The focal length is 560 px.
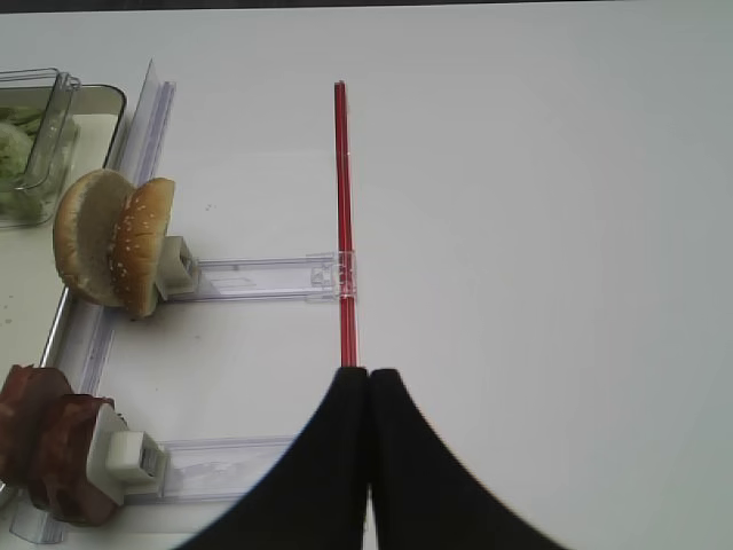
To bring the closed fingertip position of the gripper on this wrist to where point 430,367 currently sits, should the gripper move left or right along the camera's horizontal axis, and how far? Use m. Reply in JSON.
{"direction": "right", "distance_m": 0.040}

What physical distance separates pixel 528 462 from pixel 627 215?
0.221 m

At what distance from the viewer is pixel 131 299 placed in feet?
1.122

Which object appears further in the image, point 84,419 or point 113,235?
point 113,235

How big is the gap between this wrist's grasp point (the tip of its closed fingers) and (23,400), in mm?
237

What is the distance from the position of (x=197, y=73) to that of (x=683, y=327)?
474mm

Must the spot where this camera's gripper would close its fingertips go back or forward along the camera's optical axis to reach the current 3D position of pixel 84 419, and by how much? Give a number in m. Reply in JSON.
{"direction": "forward", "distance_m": 0.163}

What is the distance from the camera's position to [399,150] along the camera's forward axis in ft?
1.606

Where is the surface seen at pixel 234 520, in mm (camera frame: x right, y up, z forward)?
(-16, -31, 66)

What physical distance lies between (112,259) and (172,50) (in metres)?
0.315

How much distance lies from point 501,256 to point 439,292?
5.9 cm

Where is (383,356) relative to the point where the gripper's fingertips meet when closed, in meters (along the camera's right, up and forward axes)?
(0.009, -0.033, 0.253)

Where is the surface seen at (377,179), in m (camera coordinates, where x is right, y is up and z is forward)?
(0.006, 0.066, 0.470)

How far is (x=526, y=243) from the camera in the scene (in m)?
0.430

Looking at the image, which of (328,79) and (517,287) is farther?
(328,79)

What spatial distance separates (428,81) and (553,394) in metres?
0.326

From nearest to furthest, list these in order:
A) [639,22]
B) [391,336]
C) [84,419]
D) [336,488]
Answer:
1. [336,488]
2. [84,419]
3. [391,336]
4. [639,22]

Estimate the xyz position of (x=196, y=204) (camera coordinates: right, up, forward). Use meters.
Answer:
(-0.139, 0.043, 0.450)

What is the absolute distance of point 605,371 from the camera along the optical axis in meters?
0.369

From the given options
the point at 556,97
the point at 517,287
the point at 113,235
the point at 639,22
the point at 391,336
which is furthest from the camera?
the point at 639,22

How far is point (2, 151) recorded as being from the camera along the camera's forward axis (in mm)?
433

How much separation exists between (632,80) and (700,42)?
0.111 meters

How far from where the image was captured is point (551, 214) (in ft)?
1.469

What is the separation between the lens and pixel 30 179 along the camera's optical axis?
0.413 metres

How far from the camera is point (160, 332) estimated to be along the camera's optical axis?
15.01 inches

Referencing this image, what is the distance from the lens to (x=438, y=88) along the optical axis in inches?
21.29
